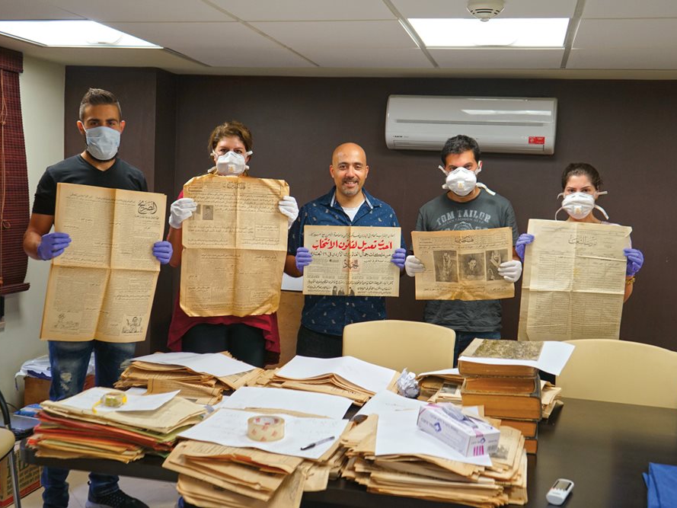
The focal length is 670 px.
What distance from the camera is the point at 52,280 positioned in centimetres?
254

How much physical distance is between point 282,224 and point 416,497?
5.33 ft

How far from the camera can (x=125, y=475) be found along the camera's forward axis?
1.62 m

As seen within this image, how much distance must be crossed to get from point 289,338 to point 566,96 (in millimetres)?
2383

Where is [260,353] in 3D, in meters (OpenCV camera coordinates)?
(-0.35, 0.44, 2.97)

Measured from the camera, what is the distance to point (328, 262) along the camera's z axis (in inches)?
119

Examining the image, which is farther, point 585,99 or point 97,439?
point 585,99

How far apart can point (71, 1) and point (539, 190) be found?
9.60ft

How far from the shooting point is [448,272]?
2.88 meters

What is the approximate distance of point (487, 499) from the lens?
1.44 metres

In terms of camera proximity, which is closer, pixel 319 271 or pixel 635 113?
pixel 319 271

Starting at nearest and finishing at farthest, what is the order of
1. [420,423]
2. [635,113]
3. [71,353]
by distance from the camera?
[420,423] < [71,353] < [635,113]

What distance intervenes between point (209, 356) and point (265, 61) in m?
2.25

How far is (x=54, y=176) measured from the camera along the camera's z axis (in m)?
2.79

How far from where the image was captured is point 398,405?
75.3 inches

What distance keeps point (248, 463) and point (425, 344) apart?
143cm

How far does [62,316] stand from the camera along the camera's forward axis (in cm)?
257

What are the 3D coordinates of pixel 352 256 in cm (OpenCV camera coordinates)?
(6, 1, 300)

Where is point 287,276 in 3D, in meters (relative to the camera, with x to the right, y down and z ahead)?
(-0.35, 0.16, 4.56)

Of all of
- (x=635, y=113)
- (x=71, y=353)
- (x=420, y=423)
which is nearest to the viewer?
(x=420, y=423)

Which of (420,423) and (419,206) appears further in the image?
(419,206)

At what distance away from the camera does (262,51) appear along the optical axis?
12.1 ft

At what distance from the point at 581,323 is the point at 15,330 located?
3.40 meters
